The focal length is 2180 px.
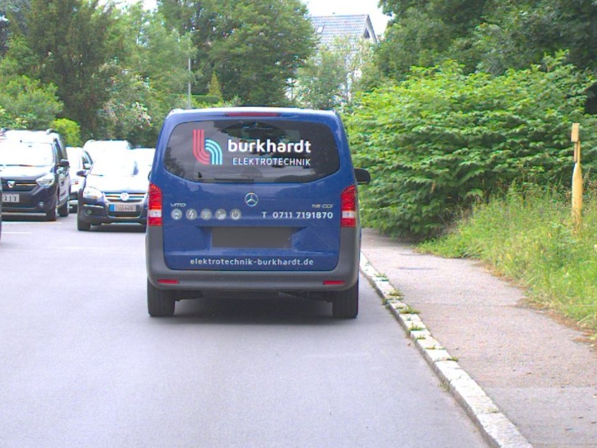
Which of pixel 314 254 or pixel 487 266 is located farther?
pixel 487 266

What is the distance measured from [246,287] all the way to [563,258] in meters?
5.84

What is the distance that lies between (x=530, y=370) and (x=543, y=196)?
16896 millimetres

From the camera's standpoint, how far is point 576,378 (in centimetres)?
1396

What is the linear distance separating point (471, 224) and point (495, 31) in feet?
46.3

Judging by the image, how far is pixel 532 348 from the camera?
16163 millimetres

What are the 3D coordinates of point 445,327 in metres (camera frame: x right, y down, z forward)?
(1.20, 0.84, 17.93)

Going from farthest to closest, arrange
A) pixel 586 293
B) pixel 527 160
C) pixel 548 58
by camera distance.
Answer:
pixel 548 58, pixel 527 160, pixel 586 293

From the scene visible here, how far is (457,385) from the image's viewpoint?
14.1 m

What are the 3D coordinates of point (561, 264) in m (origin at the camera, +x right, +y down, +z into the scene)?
(2.72, 0.42, 22.75)

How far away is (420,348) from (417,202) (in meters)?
16.2

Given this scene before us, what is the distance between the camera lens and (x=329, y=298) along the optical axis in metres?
18.4

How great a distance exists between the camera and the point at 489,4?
45276 millimetres

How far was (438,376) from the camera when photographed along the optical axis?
14706 millimetres

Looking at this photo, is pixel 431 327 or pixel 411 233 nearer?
pixel 431 327

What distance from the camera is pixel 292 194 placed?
18.0 m

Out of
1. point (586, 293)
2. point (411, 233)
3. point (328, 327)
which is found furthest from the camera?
point (411, 233)

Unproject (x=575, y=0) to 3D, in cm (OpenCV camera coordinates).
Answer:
(454, -364, 3575)

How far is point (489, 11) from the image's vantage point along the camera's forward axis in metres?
45.2

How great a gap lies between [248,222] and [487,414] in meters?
6.12

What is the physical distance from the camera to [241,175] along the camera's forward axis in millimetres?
18050

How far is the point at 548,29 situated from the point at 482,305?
58.4 feet
